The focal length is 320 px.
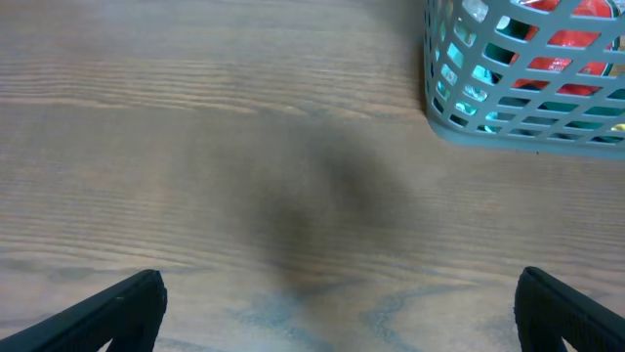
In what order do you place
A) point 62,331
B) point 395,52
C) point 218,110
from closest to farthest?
point 62,331 → point 218,110 → point 395,52

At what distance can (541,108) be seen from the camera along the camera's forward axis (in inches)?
10.55

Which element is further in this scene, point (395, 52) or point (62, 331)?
point (395, 52)

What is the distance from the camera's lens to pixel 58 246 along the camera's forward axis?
315 millimetres

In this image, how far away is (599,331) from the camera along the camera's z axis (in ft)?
0.202

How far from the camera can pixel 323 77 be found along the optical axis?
397 mm

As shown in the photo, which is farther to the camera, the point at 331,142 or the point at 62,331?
the point at 331,142

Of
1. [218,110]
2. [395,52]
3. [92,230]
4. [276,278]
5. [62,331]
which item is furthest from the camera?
[395,52]

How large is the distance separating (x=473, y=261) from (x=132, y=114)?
410 mm

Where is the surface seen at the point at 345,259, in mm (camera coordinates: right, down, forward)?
(29, 79, 302)

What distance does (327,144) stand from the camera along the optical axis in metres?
0.356

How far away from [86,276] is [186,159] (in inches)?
5.77

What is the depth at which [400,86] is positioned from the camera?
0.388 meters

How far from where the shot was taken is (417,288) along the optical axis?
0.290 m

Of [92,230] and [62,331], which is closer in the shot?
[62,331]

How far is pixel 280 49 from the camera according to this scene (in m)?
0.420

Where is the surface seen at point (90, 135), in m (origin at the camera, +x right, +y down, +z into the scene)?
(-0.265, -0.048, 0.370)

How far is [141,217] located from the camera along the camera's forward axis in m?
0.325

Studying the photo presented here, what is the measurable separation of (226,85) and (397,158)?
0.228 meters

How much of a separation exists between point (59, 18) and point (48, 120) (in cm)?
18.8

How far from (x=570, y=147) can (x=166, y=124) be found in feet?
1.464

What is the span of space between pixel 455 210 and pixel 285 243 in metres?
0.174

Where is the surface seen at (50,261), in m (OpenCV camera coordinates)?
(-0.261, 0.084, 0.309)
